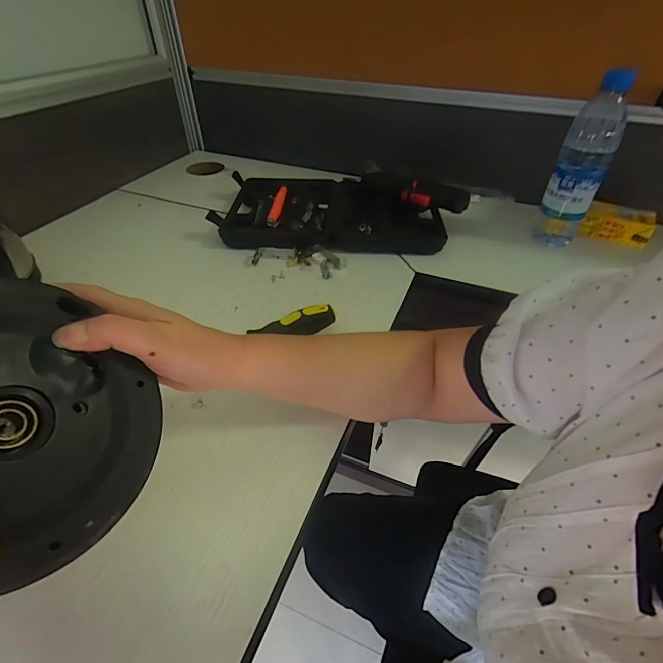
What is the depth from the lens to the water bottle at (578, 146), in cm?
52.7
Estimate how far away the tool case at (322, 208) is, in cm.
62.0
